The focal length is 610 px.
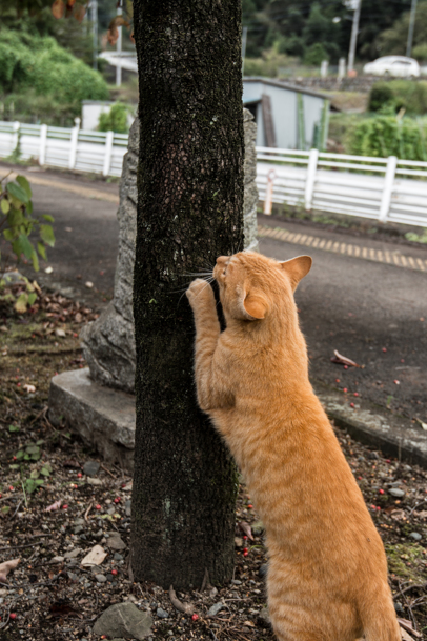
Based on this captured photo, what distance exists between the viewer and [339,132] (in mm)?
34211

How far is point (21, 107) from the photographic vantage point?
36164 millimetres

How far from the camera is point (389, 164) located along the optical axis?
12.5 m

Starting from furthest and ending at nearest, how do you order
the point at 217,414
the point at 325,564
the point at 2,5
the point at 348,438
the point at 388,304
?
the point at 388,304
the point at 2,5
the point at 348,438
the point at 217,414
the point at 325,564

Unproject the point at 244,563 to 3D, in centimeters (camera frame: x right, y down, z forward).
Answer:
(13, 104, 258)

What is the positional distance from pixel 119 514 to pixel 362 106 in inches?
1786

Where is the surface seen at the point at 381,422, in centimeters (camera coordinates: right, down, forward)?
(108, 65, 383)

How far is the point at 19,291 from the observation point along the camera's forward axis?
630cm

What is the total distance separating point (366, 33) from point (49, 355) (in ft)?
242

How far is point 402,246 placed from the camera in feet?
36.5

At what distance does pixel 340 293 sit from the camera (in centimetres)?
750

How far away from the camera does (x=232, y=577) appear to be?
245cm

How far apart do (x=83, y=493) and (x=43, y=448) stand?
496 millimetres

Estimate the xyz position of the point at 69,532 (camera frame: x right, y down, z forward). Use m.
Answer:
(-0.63, 0.93, 2.70)

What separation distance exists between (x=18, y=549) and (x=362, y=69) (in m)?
68.0

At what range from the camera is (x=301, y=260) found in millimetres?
2757

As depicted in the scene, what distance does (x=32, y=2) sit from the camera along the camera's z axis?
5.09 meters

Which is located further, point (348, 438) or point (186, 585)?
point (348, 438)

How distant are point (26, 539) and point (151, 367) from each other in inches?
41.9

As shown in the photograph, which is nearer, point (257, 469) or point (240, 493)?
point (257, 469)

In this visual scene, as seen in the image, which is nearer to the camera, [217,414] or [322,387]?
[217,414]

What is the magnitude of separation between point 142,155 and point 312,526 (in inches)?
52.8

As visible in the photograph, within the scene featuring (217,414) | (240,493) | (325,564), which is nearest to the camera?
(325,564)
